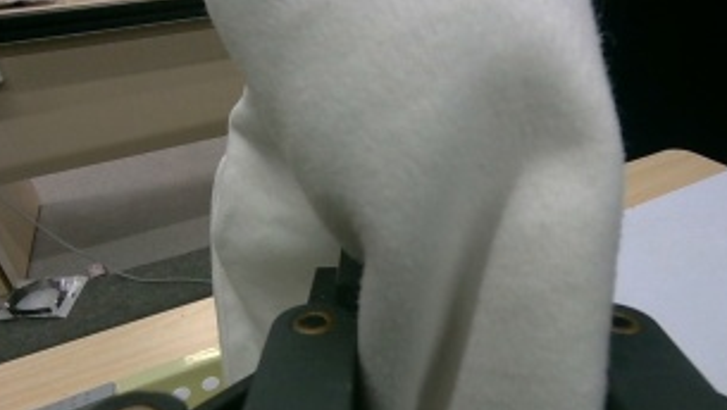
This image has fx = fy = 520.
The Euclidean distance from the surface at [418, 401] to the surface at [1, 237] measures 179.4 cm.
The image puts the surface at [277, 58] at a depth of 6.6 cm.
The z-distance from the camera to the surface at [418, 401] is 6.9 cm.
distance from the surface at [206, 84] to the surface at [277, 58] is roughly 157.0 cm
